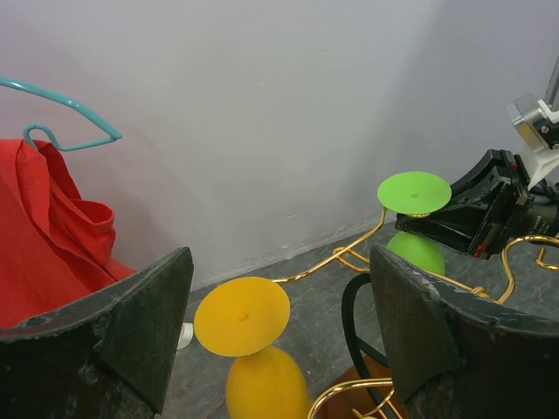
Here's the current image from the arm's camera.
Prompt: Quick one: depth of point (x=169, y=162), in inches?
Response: 19.4 inches.

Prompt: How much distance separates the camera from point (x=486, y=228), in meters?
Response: 0.334 meters.

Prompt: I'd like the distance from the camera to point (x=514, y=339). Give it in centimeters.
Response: 5.6 centimeters.

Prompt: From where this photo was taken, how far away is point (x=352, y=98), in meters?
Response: 0.529 meters.

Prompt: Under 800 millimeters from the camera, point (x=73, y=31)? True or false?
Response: True.

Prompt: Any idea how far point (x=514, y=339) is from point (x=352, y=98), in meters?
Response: 0.516 meters.

